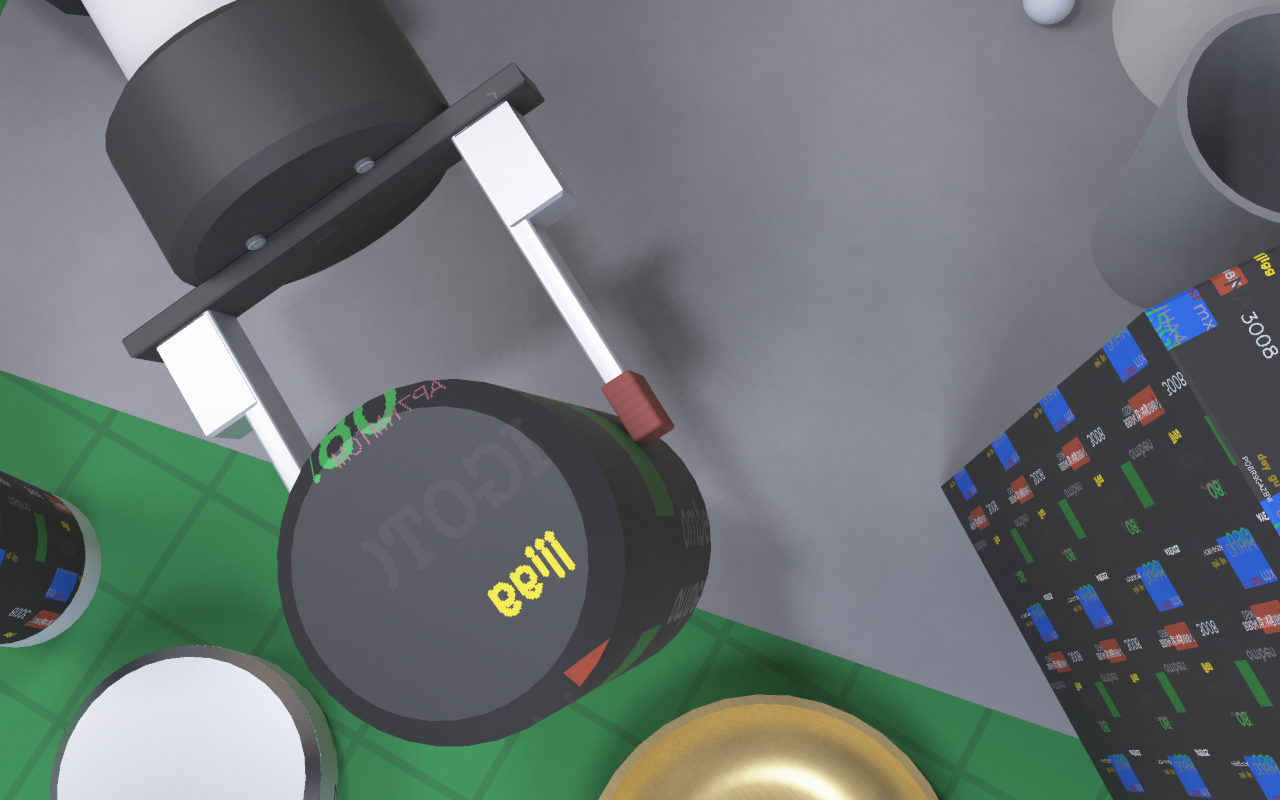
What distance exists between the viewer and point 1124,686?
1.359 feet

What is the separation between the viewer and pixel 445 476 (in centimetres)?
28.2

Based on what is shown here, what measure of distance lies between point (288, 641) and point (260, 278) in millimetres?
170

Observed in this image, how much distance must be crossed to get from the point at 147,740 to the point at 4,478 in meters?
0.093

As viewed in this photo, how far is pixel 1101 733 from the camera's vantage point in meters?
0.454

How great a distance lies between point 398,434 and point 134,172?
11.3cm

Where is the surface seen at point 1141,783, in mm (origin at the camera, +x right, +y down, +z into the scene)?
(155, 119, 439)

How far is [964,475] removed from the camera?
46.7 centimetres

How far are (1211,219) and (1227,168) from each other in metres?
0.088

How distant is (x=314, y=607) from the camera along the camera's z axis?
11.26 inches

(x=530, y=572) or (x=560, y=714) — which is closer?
(x=530, y=572)

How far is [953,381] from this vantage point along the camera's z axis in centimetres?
50.9

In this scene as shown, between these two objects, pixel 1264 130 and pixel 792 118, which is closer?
pixel 1264 130

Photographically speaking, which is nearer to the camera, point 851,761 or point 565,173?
point 851,761

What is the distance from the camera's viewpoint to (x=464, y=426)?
0.282 meters

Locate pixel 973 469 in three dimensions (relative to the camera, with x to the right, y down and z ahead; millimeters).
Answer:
(107, 22, 456)

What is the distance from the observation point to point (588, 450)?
0.283 m

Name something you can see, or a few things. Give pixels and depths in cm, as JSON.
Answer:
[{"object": "cup", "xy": [1172, 185], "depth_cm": 42.9}]
